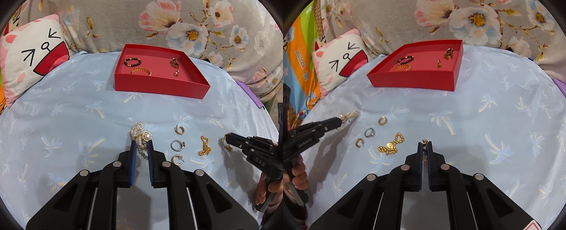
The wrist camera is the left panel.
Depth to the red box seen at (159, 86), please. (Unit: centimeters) ~24.2 centimeters
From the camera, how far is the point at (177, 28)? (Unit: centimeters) ~36.6 centimeters
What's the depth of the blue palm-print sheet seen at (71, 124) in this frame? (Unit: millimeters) ~168 millimeters
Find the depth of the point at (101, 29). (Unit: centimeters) ~35.3 centimeters
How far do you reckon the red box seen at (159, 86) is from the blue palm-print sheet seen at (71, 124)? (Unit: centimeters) ~20.2 centimeters
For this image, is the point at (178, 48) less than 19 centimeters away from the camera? no
